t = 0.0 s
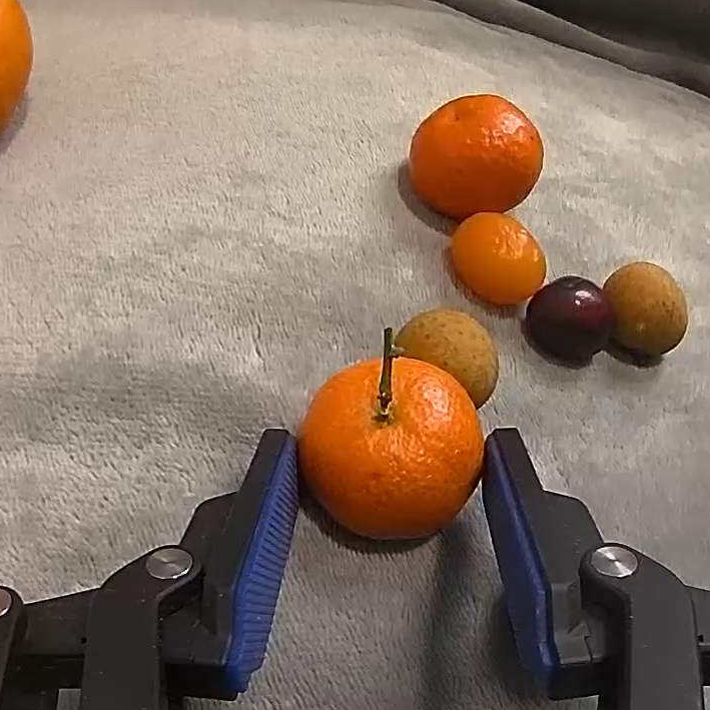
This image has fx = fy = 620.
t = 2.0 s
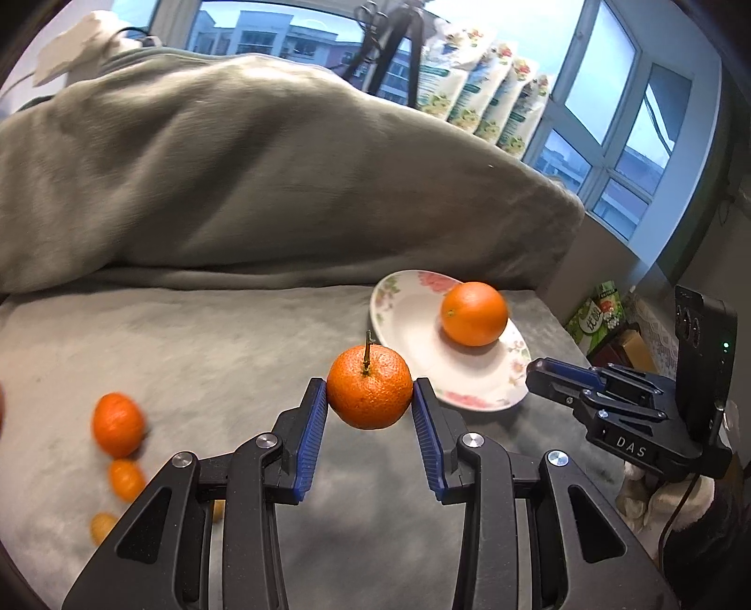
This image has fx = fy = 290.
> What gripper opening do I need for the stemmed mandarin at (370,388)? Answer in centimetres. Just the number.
3.6
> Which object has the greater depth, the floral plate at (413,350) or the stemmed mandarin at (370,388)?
floral plate
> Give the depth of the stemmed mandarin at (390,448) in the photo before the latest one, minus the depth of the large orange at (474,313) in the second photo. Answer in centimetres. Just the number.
-14.9
